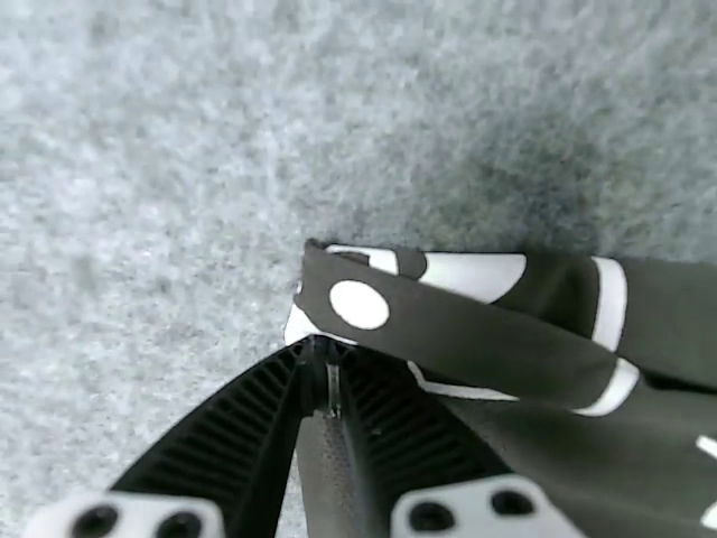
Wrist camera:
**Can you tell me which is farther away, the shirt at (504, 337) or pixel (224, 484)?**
the shirt at (504, 337)

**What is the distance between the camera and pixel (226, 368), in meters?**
0.125 m

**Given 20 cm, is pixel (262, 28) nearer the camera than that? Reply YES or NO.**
YES

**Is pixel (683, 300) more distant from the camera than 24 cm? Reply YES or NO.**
NO

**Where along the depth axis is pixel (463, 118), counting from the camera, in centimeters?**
9.1 cm

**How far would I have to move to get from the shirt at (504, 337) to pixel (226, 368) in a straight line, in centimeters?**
6.6 cm

